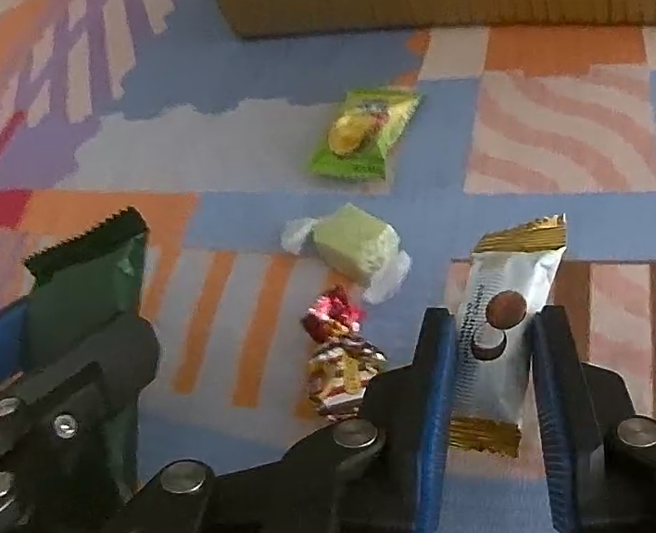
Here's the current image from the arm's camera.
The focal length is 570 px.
* **far object the spot at (352, 28) vs the spot at (523, 310):** The spot at (352, 28).
* **the spot at (506, 11)-the spot at (434, 475) closer to camera:** The spot at (434, 475).
* **sensor-to-spot at (182, 18) distance:** 13 inches.
